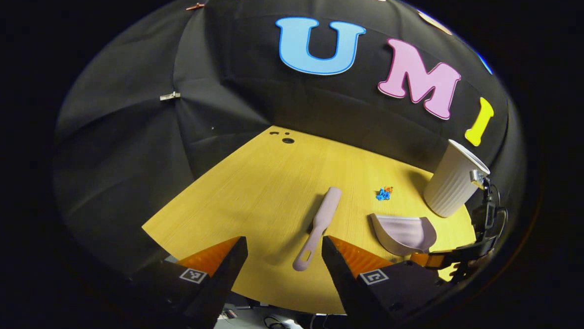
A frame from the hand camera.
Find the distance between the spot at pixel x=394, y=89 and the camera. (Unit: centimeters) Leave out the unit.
40
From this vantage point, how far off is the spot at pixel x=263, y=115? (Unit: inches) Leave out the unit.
26
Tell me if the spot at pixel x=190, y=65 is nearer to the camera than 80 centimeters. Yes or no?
Yes
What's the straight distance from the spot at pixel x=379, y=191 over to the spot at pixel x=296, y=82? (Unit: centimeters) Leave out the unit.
52
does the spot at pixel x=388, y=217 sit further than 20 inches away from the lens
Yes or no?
No
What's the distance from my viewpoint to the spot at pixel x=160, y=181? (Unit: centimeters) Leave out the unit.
51
